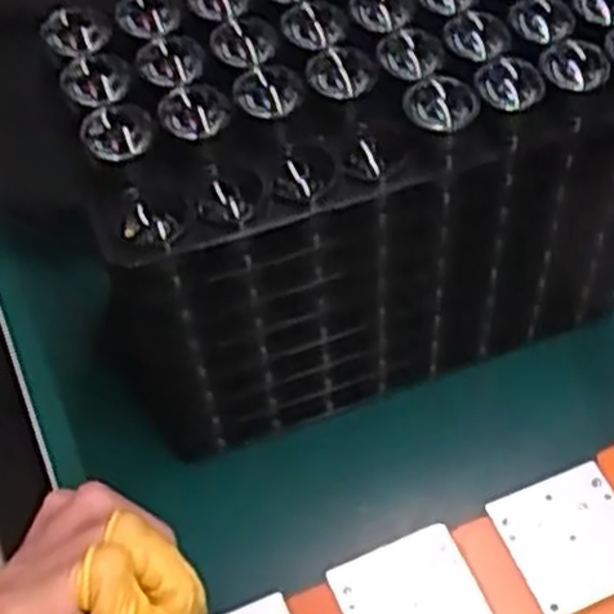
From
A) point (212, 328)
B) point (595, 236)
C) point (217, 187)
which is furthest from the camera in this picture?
point (595, 236)

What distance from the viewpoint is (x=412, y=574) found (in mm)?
334

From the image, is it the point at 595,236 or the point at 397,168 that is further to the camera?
the point at 595,236

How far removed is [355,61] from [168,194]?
7.3cm

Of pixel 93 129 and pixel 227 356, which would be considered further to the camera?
pixel 227 356

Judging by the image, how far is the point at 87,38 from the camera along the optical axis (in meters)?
0.344

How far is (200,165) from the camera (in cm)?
32.3

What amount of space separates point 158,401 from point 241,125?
119 millimetres

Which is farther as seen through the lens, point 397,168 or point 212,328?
point 212,328

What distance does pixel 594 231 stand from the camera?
15.24 inches

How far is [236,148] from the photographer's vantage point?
1.065 feet

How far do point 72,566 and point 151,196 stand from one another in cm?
12.2

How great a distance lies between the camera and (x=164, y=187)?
0.318 meters

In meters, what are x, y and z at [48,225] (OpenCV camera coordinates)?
(-0.105, -0.032, 0.447)

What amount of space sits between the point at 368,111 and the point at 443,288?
8.2 centimetres

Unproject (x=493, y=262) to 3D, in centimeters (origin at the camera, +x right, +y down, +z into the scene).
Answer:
(6.9, -1.6, 37.7)

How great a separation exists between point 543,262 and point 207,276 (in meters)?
0.134

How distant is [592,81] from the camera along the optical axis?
327mm

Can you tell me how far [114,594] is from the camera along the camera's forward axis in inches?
13.19

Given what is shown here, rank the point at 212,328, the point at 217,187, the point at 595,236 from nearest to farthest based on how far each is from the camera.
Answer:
the point at 217,187
the point at 212,328
the point at 595,236

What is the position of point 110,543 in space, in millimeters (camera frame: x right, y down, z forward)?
(-66, 79, 345)

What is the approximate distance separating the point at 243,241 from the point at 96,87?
65 mm

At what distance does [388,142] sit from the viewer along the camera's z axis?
322 millimetres
